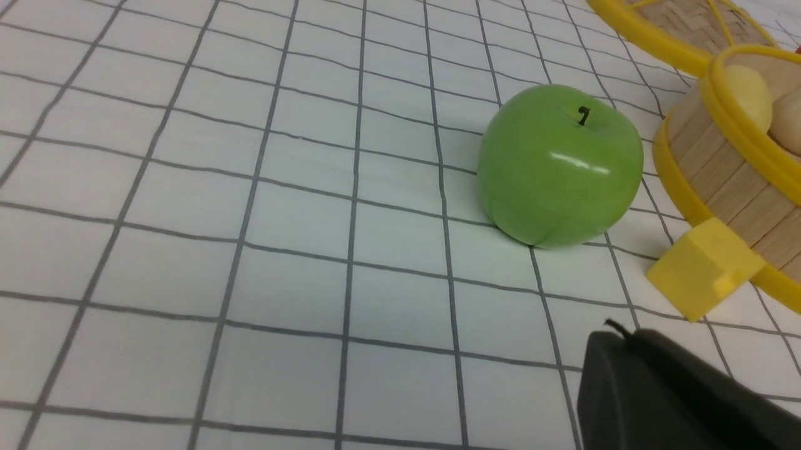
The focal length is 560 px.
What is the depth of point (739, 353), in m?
0.287
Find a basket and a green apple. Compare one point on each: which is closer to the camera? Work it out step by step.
Basket: pixel (729, 175), depth: about 32.7 cm
Green apple: pixel (560, 158), depth: about 24.7 cm
Compare the depths: 24.7 < 32.7
Closer: green apple
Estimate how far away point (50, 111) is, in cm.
25.4
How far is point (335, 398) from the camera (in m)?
0.205
